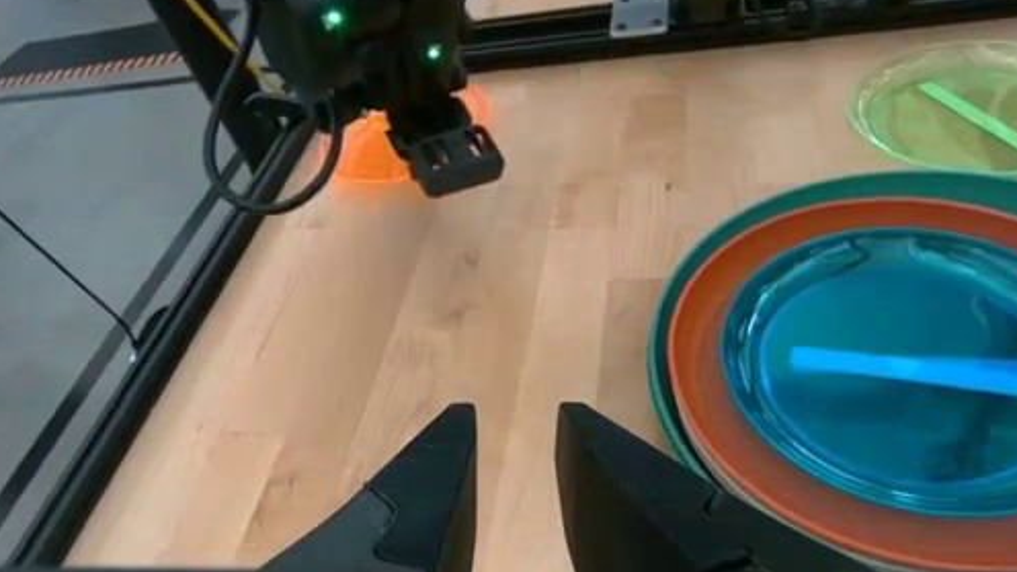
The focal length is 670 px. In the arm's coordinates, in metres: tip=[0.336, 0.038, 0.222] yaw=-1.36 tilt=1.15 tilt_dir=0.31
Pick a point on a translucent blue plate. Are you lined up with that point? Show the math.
Translucent blue plate: at (890, 363)
Spot straight below the gripper: below the image
Error right in the image ≈ 0.164 m
Error up in the image ≈ 0.150 m
Image right, in the arm's axes = (cos(yaw), sin(yaw)) = (cos(-1.36), sin(-1.36)) = (0.209, -0.978)
Image up, in the arm's axes = (-sin(yaw), cos(yaw)) = (0.978, 0.209)
Move = error right × image right + error up × image up = 0.164 × (0.209, -0.978) + 0.150 × (0.978, 0.209) = (0.181, -0.129) m
Goal = tip + move = (0.336, 0.038) + (0.181, -0.129) = (0.517, -0.091) m
Length of the move = √(0.181² + (-0.129)²) = 0.222 m
Lined up (within 0.02 m)? 0.222 ≥ 0.02, so no
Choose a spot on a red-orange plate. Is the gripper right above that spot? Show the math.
Red-orange plate: at (706, 353)
Spot straight below the gripper: below the image
Error right in the image ≈ 0.080 m
Error up in the image ≈ 0.163 m
Image right, in the arm's axes = (cos(yaw), sin(yaw)) = (cos(-1.36), sin(-1.36)) = (0.209, -0.978)
Image up, in the arm's axes = (-sin(yaw), cos(yaw)) = (0.978, 0.209)
Move = error right × image right + error up × image up = 0.080 × (0.209, -0.978) + 0.163 × (0.978, 0.209) = (0.176, -0.044) m
Goal = tip + move = (0.336, 0.038) + (0.176, -0.044) = (0.512, -0.006) m
Length of the move = √(0.176² + (-0.044)²) = 0.181 m
Lined up (within 0.02 m)? 0.181 ≥ 0.02, so no
